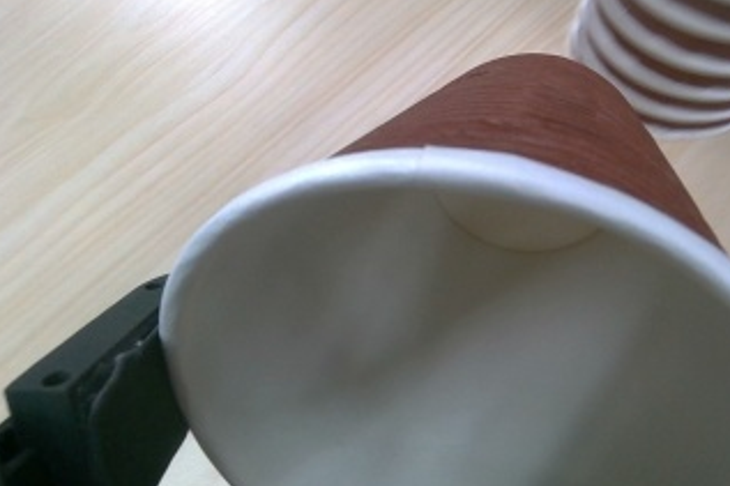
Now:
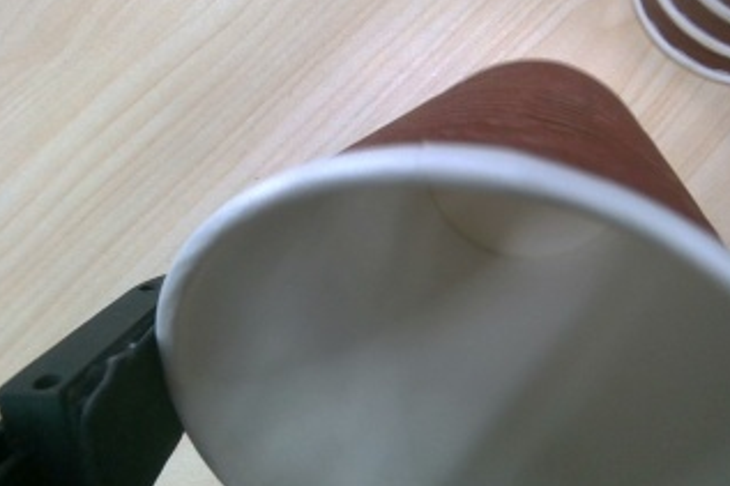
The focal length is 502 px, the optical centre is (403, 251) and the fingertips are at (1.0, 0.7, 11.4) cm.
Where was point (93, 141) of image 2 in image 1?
[101, 184]
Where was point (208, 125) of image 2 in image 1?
[204, 171]
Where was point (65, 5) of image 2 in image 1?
[89, 75]
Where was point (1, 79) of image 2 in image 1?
[26, 133]
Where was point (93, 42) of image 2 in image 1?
[109, 104]
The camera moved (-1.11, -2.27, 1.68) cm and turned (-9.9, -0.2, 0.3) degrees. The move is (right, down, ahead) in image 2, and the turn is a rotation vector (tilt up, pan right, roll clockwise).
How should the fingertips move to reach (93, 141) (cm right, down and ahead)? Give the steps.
Same point in image 1: (101, 184)
Lens distortion: small
Corrected for the turn = (101, 184) rotated by (9.9, 0.2, -0.3) degrees = (91, 95)
Disparity in y = 95 - 141 = -46 px
Pixels from centre = 95 - 251 = -156 px
Depth = (focal length × move down - pixels from centre × move ahead) / disparity = (502 × (-2.27) - (-156) × 1.68) / (-46) = (-1139.54 - (-262.08)) / (-46) = -877.46 / (-46) = 19.1 cm
Right of the camera = (x - centre x) × depth / focal length = (93 - 403) × 19.1 / 502 = -11.8 cm
Down from the camera = (y - centre y) × depth / focal length = (141 - 251) × 19.1 / 502 = -4.2 cm
From the fingertips = (right, down, depth) - fingertips = (-11.8, -4.2, 19.1) - (1.0, 0.7, 11.4) = (-12.8, -4.9, 7.7) cm
Between the fingers? no
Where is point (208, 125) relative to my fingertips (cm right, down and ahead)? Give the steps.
Same point in image 1: (204, 171)
Lens distortion: small
Corrected for the turn = (204, 171) rotated by (9.9, 0.2, -0.3) degrees = (197, 80)
Disparity in y = 80 - 125 = -45 px
Pixels from centre = 80 - 251 = -171 px
Depth = (focal length × move down - pixels from centre × move ahead) / disparity = (502 × (-2.27) - (-171) × 1.68) / (-45) = (-1139.54 - (-287.28)) / (-45) = -852.26 / (-45) = 18.9 cm
Right of the camera = (x - centre x) × depth / focal length = (208 - 403) × 18.9 / 502 = -7.3 cm
Down from the camera = (y - centre y) × depth / focal length = (125 - 251) × 18.9 / 502 = -4.7 cm
From the fingertips = (right, down, depth) - fingertips = (-7.3, -4.7, 18.9) - (1.0, 0.7, 11.4) = (-8.3, -5.4, 7.5) cm
Between the fingers? no
